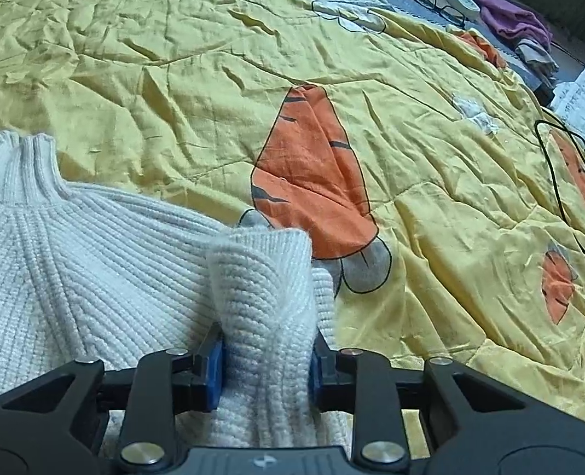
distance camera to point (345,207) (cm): 28.9
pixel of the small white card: no small white card in view
